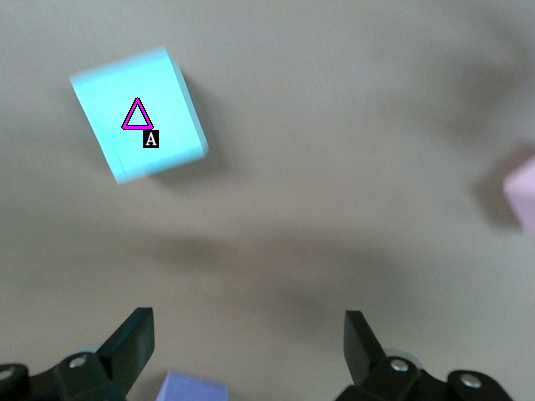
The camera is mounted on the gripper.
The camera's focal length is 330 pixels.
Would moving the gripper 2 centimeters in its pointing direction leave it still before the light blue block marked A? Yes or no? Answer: Yes.
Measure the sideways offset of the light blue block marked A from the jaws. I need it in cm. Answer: left by 7
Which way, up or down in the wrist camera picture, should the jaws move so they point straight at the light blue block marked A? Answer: up
